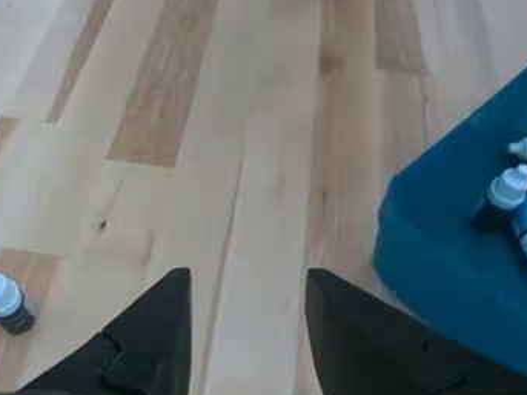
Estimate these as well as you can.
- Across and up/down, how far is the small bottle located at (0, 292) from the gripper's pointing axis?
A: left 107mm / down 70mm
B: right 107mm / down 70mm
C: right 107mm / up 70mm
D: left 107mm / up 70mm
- A
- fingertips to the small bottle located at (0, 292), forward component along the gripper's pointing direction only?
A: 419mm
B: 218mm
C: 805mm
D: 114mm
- D
